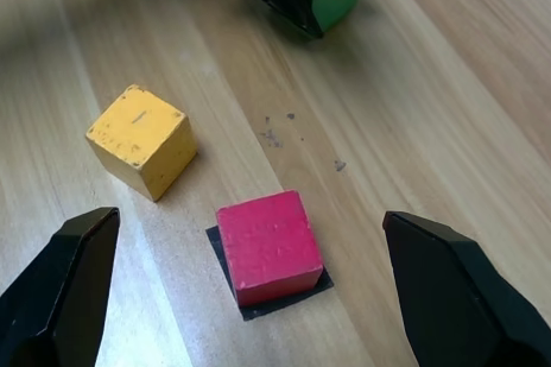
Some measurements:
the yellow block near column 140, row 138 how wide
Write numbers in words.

Five centimetres.

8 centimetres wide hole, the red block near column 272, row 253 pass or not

Yes.

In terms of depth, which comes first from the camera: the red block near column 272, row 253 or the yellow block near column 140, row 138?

The red block.

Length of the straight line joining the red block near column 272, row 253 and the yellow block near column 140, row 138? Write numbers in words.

Nine centimetres.

